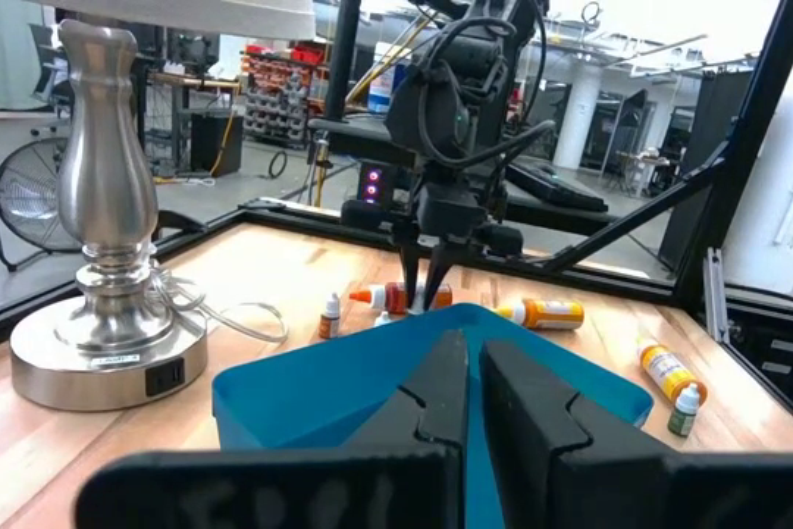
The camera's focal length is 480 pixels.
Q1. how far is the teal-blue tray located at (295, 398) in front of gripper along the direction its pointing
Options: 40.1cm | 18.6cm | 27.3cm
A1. 18.6cm

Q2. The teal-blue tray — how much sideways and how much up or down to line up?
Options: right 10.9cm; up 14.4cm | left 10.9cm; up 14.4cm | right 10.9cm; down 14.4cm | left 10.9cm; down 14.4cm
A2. left 10.9cm; down 14.4cm

